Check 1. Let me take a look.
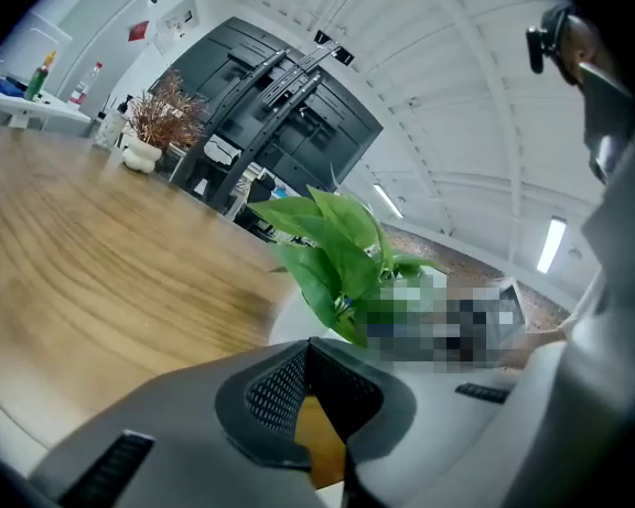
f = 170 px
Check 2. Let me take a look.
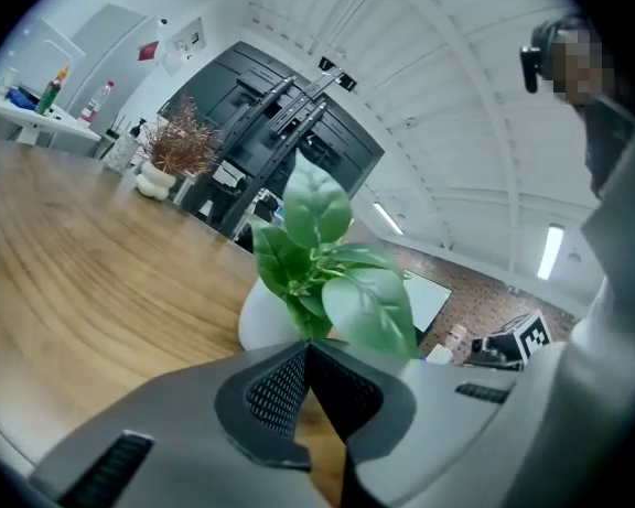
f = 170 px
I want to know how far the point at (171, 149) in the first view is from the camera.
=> Depth: 5 feet.
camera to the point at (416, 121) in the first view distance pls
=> The point at (416, 121) in the first view sits about 6 feet away.
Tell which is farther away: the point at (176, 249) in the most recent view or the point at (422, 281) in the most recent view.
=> The point at (422, 281) in the most recent view is deeper.
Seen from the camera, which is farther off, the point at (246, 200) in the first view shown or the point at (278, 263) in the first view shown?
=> The point at (246, 200) in the first view shown is further away.
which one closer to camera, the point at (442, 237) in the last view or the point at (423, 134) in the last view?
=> I'd say the point at (423, 134) in the last view.
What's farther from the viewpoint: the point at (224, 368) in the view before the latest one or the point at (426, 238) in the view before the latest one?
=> the point at (426, 238) in the view before the latest one
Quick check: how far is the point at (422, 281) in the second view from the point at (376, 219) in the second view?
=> Best guess: 7 feet.
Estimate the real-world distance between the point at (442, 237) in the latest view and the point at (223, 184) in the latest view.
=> About 15 feet, straight-line.
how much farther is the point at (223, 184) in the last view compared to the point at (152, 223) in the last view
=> By about 4 feet.
